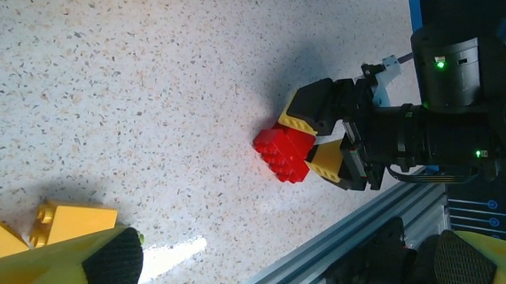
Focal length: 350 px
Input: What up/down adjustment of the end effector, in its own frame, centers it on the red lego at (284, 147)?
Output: down 0.116 m
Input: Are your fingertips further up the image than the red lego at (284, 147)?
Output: no
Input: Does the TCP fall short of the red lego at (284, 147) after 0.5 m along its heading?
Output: no
